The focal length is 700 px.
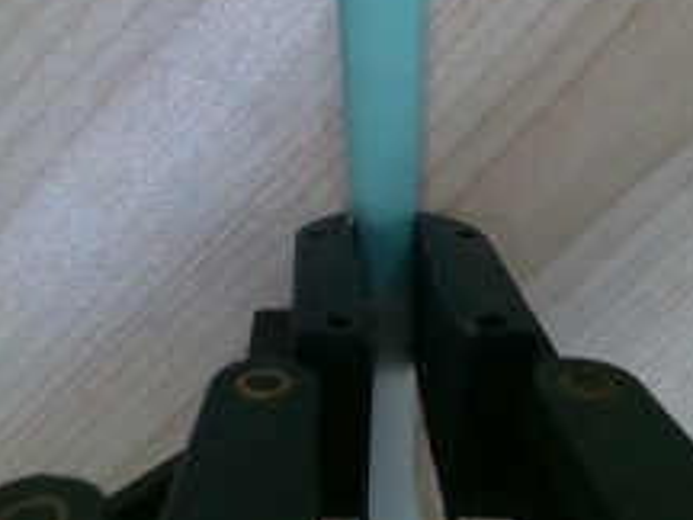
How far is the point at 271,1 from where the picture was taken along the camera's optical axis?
0.342 ft

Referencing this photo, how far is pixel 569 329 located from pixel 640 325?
0.44 inches

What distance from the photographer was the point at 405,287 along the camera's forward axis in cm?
9.6

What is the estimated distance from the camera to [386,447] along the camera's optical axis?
4.04 inches

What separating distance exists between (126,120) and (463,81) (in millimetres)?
53

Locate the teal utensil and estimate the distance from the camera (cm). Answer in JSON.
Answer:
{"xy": [383, 43], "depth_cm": 8.8}

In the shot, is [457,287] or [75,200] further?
[75,200]

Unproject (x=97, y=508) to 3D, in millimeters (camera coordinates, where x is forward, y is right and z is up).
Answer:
(57, -21, -21)

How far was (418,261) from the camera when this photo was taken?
0.091 m

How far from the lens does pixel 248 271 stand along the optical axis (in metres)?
0.112

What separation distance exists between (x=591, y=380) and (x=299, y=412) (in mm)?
31

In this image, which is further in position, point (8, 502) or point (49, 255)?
point (49, 255)

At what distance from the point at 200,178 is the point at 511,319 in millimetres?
56

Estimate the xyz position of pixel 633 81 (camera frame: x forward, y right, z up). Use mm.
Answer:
(107, 44, 27)

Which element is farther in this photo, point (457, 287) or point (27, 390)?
point (27, 390)

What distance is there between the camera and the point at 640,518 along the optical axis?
0.055 meters

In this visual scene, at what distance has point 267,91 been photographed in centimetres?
10.7

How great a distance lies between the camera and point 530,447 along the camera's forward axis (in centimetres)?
7.5
